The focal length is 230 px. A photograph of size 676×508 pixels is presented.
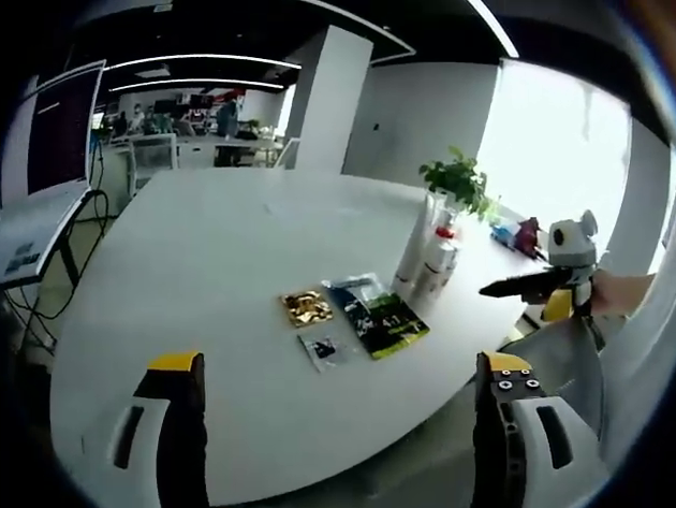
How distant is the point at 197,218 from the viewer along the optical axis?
1.564ft

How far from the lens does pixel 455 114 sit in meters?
2.15

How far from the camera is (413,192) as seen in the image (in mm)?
1381

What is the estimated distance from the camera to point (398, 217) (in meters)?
0.80

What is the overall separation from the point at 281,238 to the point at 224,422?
37.9cm

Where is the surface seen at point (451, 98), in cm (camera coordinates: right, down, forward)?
(144.1, -198.6, 212.5)

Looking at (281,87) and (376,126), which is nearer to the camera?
(376,126)

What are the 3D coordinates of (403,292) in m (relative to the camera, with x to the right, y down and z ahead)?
(0.113, 0.066, 0.375)

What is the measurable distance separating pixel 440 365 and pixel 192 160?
2456 mm

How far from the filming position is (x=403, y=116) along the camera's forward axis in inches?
108.49

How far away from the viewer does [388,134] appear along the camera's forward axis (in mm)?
3018

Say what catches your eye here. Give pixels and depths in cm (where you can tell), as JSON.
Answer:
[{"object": "green-and-black sachet", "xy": [375, 314], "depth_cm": 33.1}, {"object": "potted plant", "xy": [456, 178], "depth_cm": 93.0}, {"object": "gold foil sachet", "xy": [304, 307], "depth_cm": 31.8}, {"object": "small clear sachet", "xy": [322, 348]}, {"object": "round white table", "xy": [186, 274], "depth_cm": 31.0}, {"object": "monitor", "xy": [57, 136]}]

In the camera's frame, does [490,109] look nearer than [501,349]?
No

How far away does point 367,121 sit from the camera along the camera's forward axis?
3.30m

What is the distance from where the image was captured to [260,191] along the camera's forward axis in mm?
727

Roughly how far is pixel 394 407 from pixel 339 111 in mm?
3164

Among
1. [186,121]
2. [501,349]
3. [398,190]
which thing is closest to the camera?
[501,349]

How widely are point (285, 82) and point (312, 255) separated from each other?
246.37 inches
